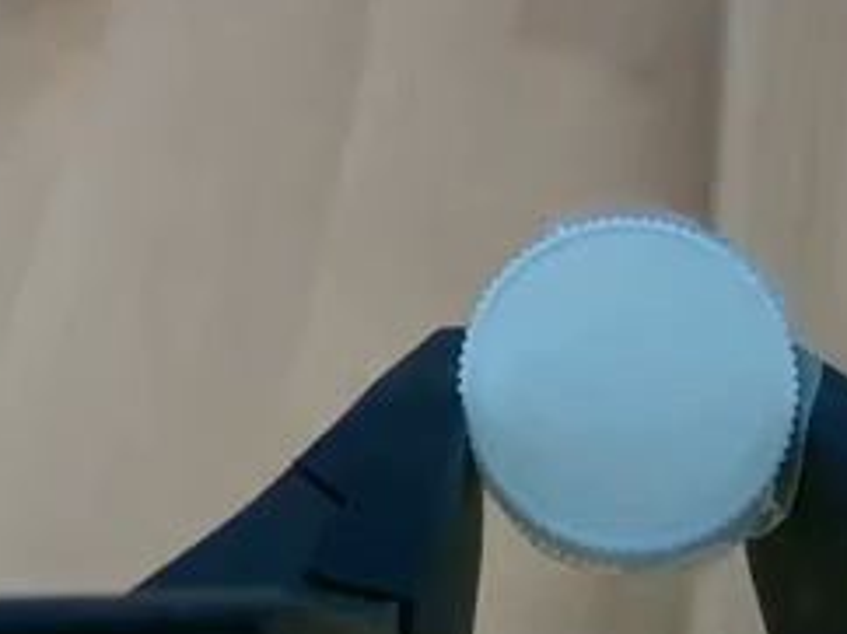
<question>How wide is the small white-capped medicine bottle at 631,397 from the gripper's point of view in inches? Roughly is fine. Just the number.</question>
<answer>1</answer>
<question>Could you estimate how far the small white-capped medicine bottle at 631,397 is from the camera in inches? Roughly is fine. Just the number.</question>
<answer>4</answer>
